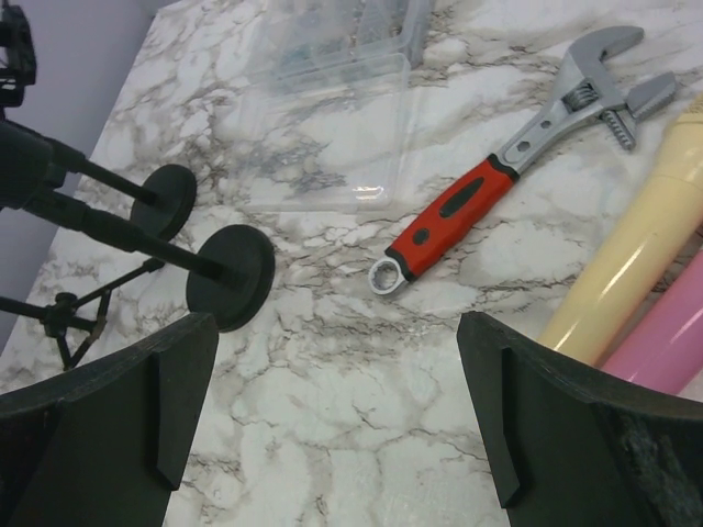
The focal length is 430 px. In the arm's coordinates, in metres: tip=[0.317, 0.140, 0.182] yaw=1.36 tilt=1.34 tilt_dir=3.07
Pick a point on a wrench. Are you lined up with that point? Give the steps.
Wrench: pixel (461, 203)
Where the gripper would land if lowered vertically: (476, 386)
Gap right in the picture: about 0.011 m, ignoring height (the point only appears left of the landing spot because of the viewpoint)
Gap up in the picture: about 0.125 m
Picture right, in the arm's axes = (cos(yaw), sin(yaw)) = (cos(1.36), sin(1.36)) = (0.209, 0.978)
Picture up, in the arm's axes = (-sin(yaw), cos(yaw)) = (-0.978, 0.209)
Move = gap right * picture right + gap up * picture up = 0.011 * (0.209, 0.978) + 0.125 * (-0.978, 0.209) = (-0.120, 0.037) m
New position = tip + move = (0.317, 0.140) + (-0.120, 0.037) = (0.197, 0.177) m
Length of the move = sqrt((-0.120)^2 + 0.037^2) = 0.126 m
Lined up (within 0.02 m)? 0.126 >= 0.02, so no
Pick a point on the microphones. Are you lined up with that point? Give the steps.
Microphones: pixel (637, 264)
Where the gripper would land if lowered vertically: (476, 386)
Gap right in the picture: about 0.103 m
Gap up in the picture: about 0.049 m
Picture right, in the arm's axes = (cos(yaw), sin(yaw)) = (cos(1.36), sin(1.36)) = (0.209, 0.978)
Picture up, in the arm's axes = (-sin(yaw), cos(yaw)) = (-0.978, 0.209)
Move = gap right * picture right + gap up * picture up = 0.103 * (0.209, 0.978) + 0.049 * (-0.978, 0.209) = (-0.026, 0.111) m
New position = tip + move = (0.317, 0.140) + (-0.026, 0.111) = (0.291, 0.251) m
Length of the move = sqrt((-0.026)^2 + 0.111^2) = 0.114 m
Lined up (within 0.02 m)? 0.114 >= 0.02, so no
